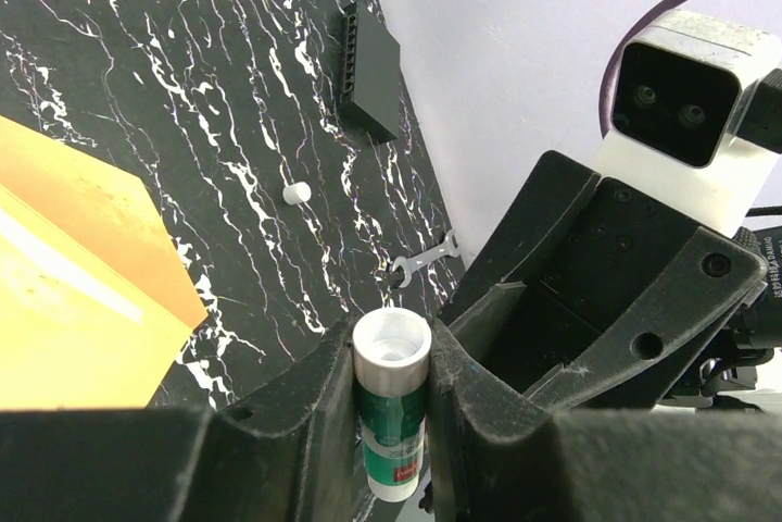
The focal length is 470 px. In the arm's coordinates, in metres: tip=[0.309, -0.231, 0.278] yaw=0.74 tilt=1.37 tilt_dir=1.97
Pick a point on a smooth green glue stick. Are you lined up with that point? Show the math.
Smooth green glue stick: pixel (392, 336)
Spot straight below the gripper: (32, 361)
Offset right in the picture ~ -0.024 m (measured parallel to the ground, though from here the point appears right of the landing spot)
Offset up in the picture ~ -0.010 m (measured parallel to the ground, though from here the point appears above the landing spot)
Picture right, in the arm's axes = (cos(yaw), sin(yaw)) = (cos(0.74), sin(0.74)) = (0.738, 0.674)
Picture up, in the arm's axes = (-sin(yaw), cos(yaw)) = (-0.674, 0.738)
Move = offset right * picture right + offset up * picture up = -0.024 * (0.738, 0.674) + (-0.010) * (-0.674, 0.738) = (-0.011, -0.024) m
New position = tip + move = (0.309, -0.231) + (-0.011, -0.024) = (0.298, -0.255) m
Length of the move = sqrt((-0.011)**2 + (-0.024)**2) = 0.026 m
Lined up (within 0.02 m)? 0.026 >= 0.02, so no
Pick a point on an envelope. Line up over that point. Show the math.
Envelope: pixel (76, 314)
Spot straight below the gripper: (32, 361)
Offset right in the picture ~ 0.018 m
Offset up in the picture ~ 0.032 m
Picture right, in the arm's axes = (cos(yaw), sin(yaw)) = (cos(0.74), sin(0.74)) = (0.738, 0.674)
Picture up, in the arm's axes = (-sin(yaw), cos(yaw)) = (-0.674, 0.738)
Move = offset right * picture right + offset up * picture up = 0.018 * (0.738, 0.674) + 0.032 * (-0.674, 0.738) = (-0.008, 0.036) m
New position = tip + move = (0.309, -0.231) + (-0.008, 0.036) = (0.301, -0.195) m
Length of the move = sqrt((-0.008)**2 + 0.036**2) = 0.037 m
Lined up already (within 0.02 m)? 0.037 >= 0.02, so no
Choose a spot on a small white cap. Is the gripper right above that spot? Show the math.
Small white cap: pixel (297, 193)
Spot straight below the gripper: (32, 361)
Offset right in the picture ~ 0.189 m
Offset up in the picture ~ 0.185 m
Picture right, in the arm's axes = (cos(yaw), sin(yaw)) = (cos(0.74), sin(0.74)) = (0.738, 0.674)
Picture up, in the arm's axes = (-sin(yaw), cos(yaw)) = (-0.674, 0.738)
Move = offset right * picture right + offset up * picture up = 0.189 * (0.738, 0.674) + 0.185 * (-0.674, 0.738) = (0.015, 0.264) m
New position = tip + move = (0.309, -0.231) + (0.015, 0.264) = (0.324, 0.033) m
Length of the move = sqrt(0.015**2 + 0.264**2) = 0.264 m
Lined up (within 0.02 m)? 0.264 >= 0.02, so no
